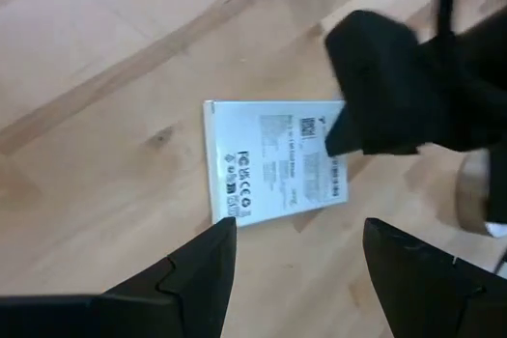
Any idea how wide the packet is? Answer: about 83 mm
